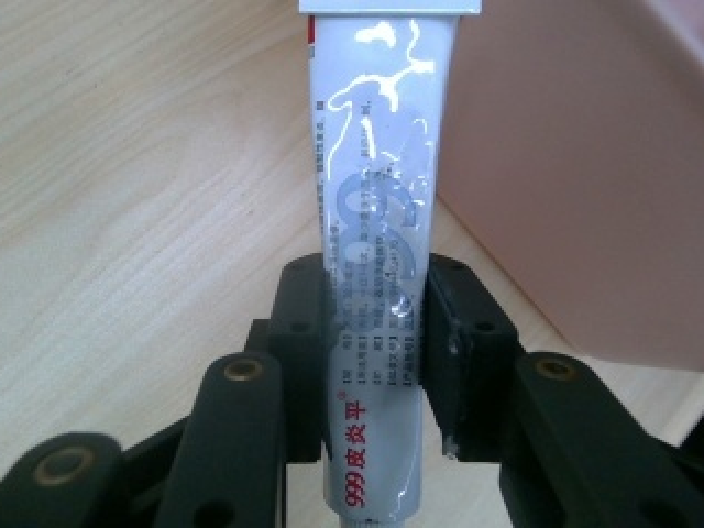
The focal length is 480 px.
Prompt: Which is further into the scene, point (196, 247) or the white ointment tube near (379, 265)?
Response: point (196, 247)

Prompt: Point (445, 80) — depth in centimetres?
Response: 8.5 centimeters

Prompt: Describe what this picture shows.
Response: A black two-fingered gripper holds a whitish tube with Chinese lettering above a pale wood-grain surface, with a pinkish object at the right.

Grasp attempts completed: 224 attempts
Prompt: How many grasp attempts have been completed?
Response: 224 attempts

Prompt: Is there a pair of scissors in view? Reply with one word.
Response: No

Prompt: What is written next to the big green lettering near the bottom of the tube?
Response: The big lettering near the bottom is red, not green.

